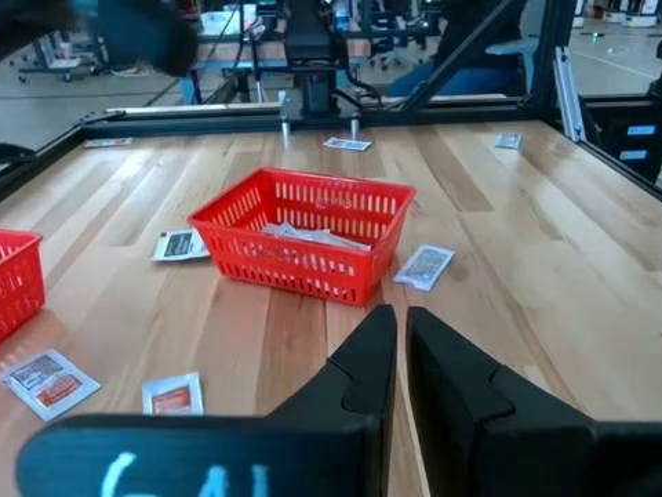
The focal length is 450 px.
As the picture shows it, must the white packet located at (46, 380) be moved right or left so that it lines up with the unmoving gripper? Right.
Is the red basket located at (357, 207) situated farther than 17 inches from the tips of the gripper's fingers, straight-line? No.
Hey, in this wrist-cam shot, is the white packet down or up from the red basket located at (357, 207)? Down.
Advancing 3 inches: do the gripper fingertips stop short of the white packet? Yes.
